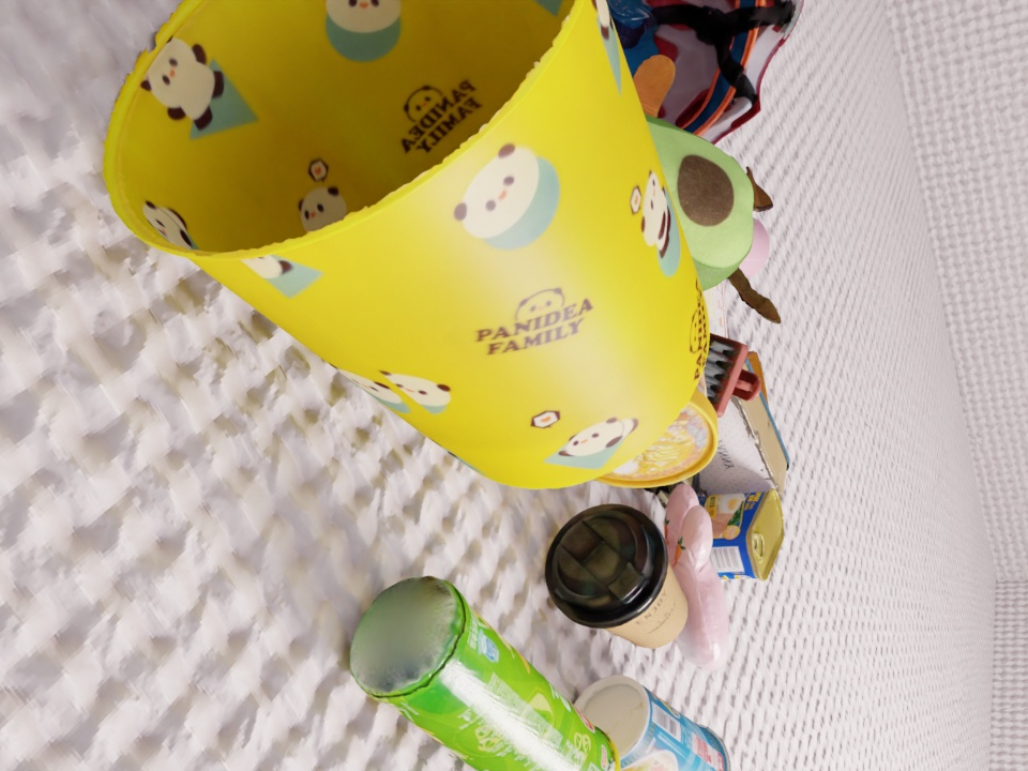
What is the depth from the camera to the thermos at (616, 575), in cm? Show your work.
Edge pixels: (625, 504), (625, 639)
Physical size parallel to the image plane ≈ 10.3 cm
Size in pixels = 639 − 504 = 135 px
Focal length ≈ 980 px
Distance from the camera = focal length × physical size / size in pixels = 980 × 10.3 / 135 = 74.8 cm
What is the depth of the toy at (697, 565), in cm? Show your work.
Edge pixels: (685, 483), (707, 667)
Physical size parallel to the image plane ≈ 16.1 cm
Size in pixels = √((707 − 685)² + (667 − 483)²) = 185 px
Distance from the camera = focal length × physical size / size in pixels = 980 × 16.1 / 185 = 85.3 cm
